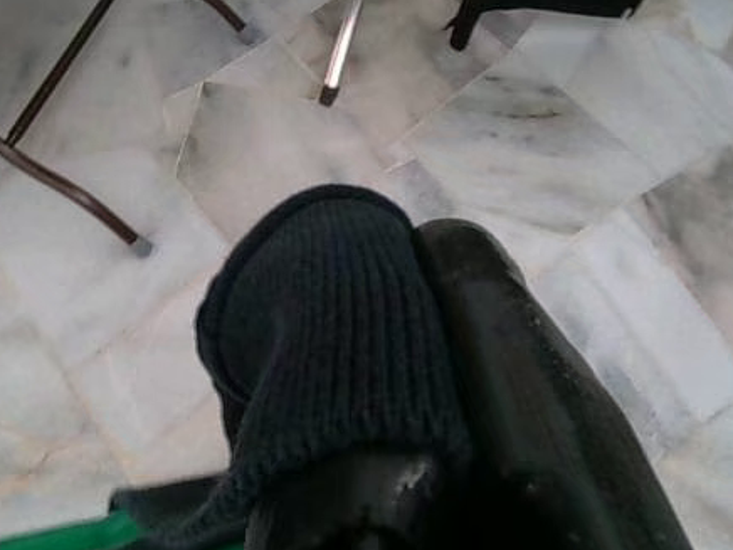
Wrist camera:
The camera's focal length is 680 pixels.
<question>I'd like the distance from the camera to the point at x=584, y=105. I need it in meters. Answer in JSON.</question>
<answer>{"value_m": 1.159}</answer>
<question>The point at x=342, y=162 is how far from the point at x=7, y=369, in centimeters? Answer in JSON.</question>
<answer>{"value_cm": 54.6}</answer>
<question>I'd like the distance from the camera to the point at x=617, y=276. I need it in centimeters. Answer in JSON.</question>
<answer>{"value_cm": 99.8}</answer>
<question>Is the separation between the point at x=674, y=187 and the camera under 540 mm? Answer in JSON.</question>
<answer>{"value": false}</answer>
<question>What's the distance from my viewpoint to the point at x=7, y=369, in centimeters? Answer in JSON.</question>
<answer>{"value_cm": 81.5}</answer>
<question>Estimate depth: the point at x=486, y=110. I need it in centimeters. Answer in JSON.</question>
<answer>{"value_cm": 112.5}</answer>
